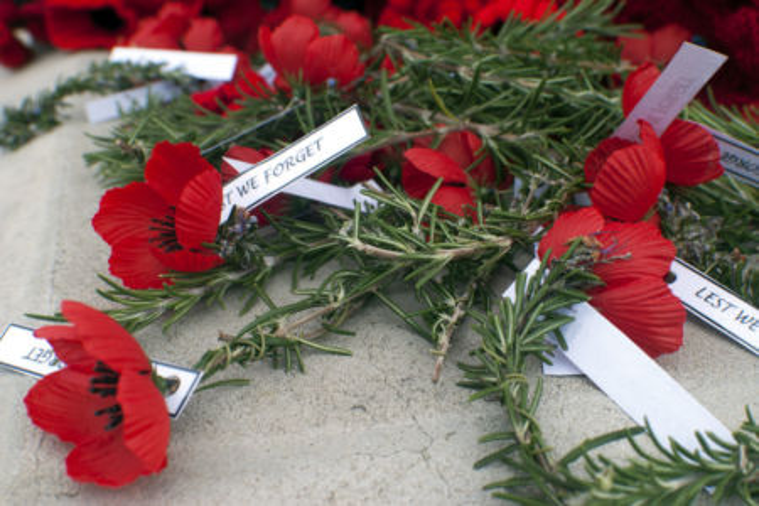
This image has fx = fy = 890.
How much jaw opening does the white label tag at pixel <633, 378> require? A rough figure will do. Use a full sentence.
Side to side, the width of the white label tag at pixel <633, 378> is about 2 centimeters.

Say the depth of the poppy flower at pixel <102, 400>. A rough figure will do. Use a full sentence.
The camera depth at the poppy flower at pixel <102, 400> is 33 centimeters.

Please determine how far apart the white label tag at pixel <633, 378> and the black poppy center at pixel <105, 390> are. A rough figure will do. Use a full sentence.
The distance of the white label tag at pixel <633, 378> from the black poppy center at pixel <105, 390> is about 21 centimeters.

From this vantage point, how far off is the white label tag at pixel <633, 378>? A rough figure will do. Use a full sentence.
Looking through the camera, the white label tag at pixel <633, 378> is about 35 centimeters away.

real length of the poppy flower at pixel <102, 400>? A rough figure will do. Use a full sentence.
The span of the poppy flower at pixel <102, 400> along its longest direction is 7 centimeters.

